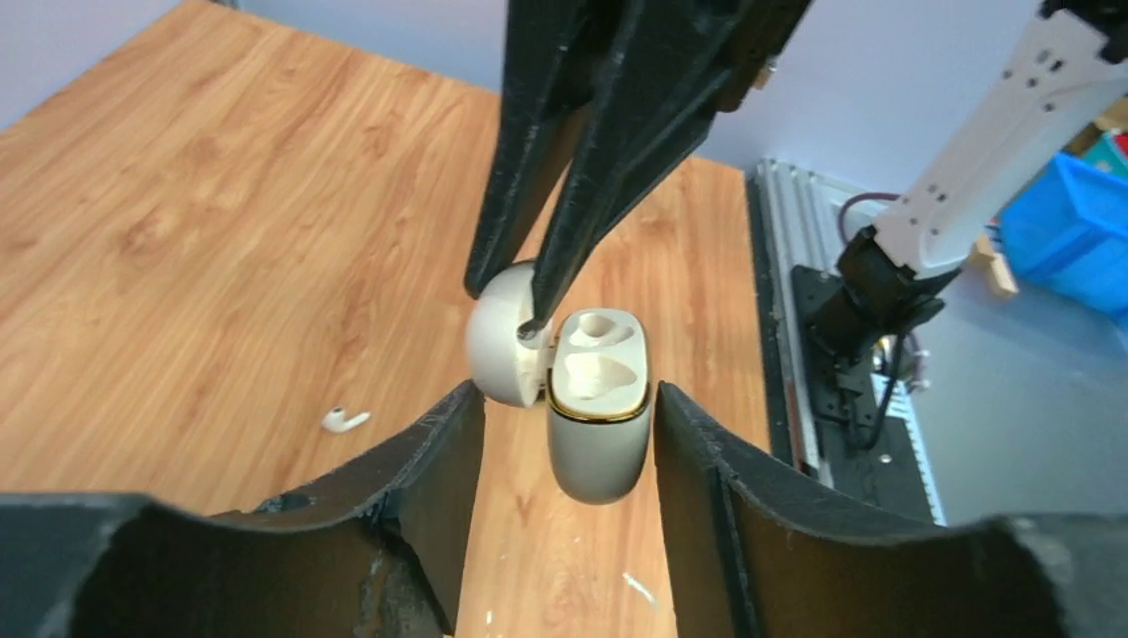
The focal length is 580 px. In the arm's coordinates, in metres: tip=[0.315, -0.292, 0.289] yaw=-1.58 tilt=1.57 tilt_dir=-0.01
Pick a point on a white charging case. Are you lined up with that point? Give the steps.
White charging case: at (599, 452)
Spot straight below the gripper: (569, 391)
Offset right in the picture ≈ 0.002 m
Offset up in the picture ≈ -0.028 m
Picture right, in the arm's axes = (cos(yaw), sin(yaw)) = (cos(-1.58), sin(-1.58)) = (-0.009, -1.000)
Picture up, in the arm's axes = (-sin(yaw), cos(yaw)) = (1.000, -0.009)
Move = offset right * picture right + offset up * picture up = 0.002 * (-0.009, -1.000) + (-0.028) * (1.000, -0.009) = (-0.028, -0.002) m
Target = tip + move = (0.315, -0.292) + (-0.028, -0.002) = (0.287, -0.294) m
Length of the move = sqrt((-0.028)^2 + (-0.002)^2) = 0.028 m
Lined up (within 0.02 m)? 0.028 >= 0.02, so no
